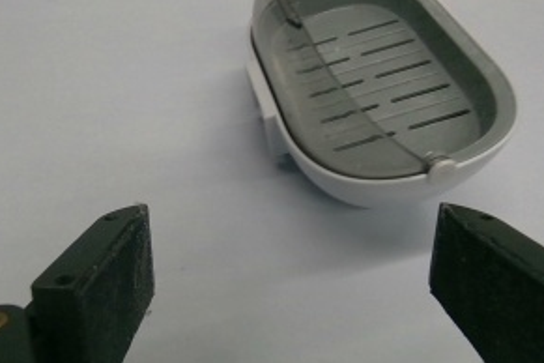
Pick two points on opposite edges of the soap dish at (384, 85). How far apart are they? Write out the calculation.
True size ≈ 9.7 cm
Edges: (255, 94), (515, 94)
Size in pixels = 515 − 255 = 260 px
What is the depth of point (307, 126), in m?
0.164
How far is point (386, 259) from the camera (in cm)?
16.5
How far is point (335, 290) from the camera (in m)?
0.154
